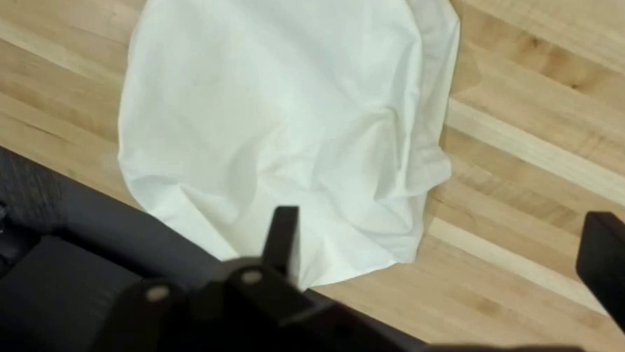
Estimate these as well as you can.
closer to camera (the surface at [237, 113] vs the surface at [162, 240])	the surface at [237, 113]
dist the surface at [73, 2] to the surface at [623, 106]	495 millimeters
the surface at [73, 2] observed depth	502 millimeters
